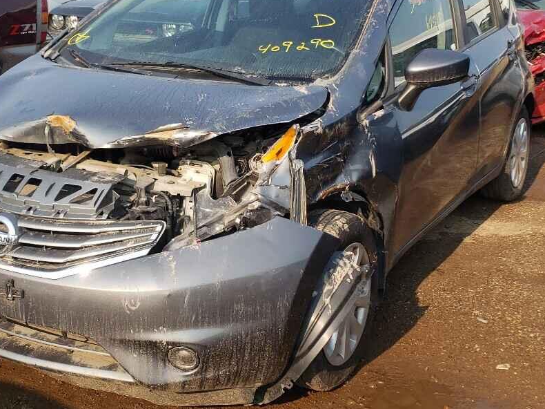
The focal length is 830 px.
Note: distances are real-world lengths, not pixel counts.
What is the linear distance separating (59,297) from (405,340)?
6.06 feet

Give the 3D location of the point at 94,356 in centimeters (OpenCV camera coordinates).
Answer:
(-65, 55, 309)

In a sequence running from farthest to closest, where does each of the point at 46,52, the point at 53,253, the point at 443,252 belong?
the point at 443,252, the point at 46,52, the point at 53,253

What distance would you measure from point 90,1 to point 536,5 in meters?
5.00

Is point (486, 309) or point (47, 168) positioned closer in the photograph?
point (47, 168)

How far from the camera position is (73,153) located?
353cm

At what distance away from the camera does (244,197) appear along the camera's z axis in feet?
10.5

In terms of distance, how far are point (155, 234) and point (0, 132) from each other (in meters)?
0.93

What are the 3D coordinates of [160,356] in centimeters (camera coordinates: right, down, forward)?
(-40, 54, 301)

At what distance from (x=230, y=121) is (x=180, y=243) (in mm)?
565

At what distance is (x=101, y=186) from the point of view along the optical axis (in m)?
3.16

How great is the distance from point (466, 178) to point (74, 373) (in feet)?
9.14

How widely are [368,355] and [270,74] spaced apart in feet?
4.56

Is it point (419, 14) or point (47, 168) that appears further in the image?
point (419, 14)

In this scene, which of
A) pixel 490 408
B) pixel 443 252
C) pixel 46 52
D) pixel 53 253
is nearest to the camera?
pixel 53 253

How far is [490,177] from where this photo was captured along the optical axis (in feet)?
18.4

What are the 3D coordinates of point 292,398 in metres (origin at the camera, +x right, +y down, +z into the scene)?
(0.08, 0.82, 3.62)

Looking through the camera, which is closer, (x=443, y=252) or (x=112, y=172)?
(x=112, y=172)

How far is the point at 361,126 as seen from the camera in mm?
3659

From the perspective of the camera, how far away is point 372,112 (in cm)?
377

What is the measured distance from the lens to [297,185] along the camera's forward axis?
3.23 m

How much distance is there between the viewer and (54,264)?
121 inches

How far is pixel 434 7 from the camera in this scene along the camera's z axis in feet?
15.2
